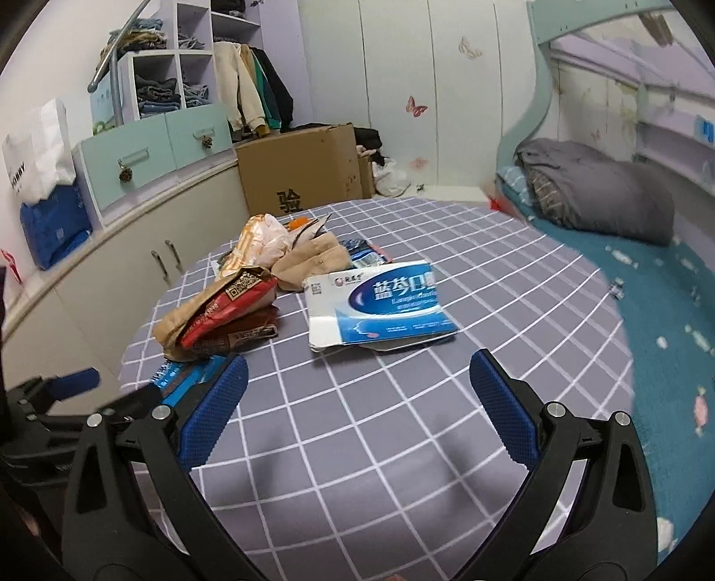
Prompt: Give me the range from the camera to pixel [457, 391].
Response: 17.3 cm

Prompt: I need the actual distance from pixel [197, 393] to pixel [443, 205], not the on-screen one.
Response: 46.5 cm

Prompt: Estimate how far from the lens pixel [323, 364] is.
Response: 21.0 cm

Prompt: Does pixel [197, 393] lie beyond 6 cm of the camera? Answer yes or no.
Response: Yes

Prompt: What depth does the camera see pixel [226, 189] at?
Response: 101.1 cm

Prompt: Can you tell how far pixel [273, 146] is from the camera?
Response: 95.6 cm

